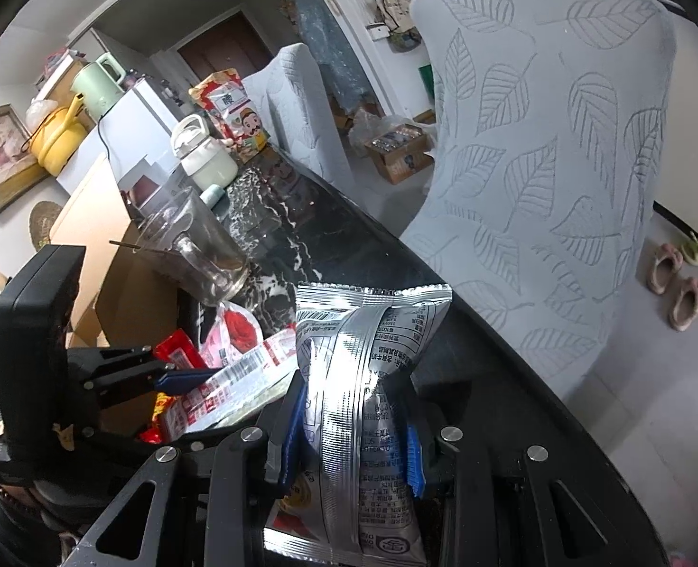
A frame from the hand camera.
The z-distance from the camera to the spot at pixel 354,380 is 8 cm.
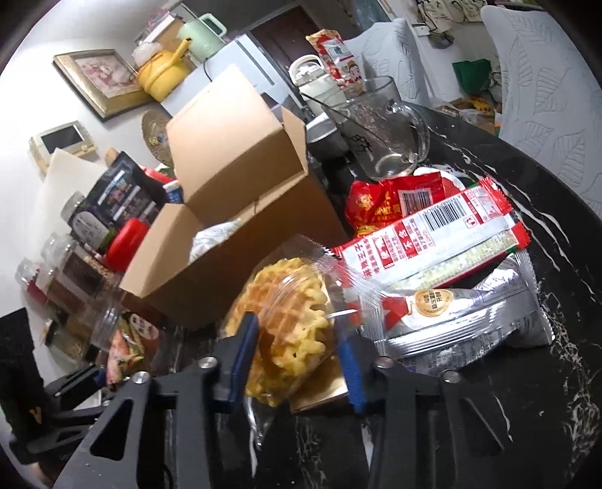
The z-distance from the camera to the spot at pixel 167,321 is 35 cm.
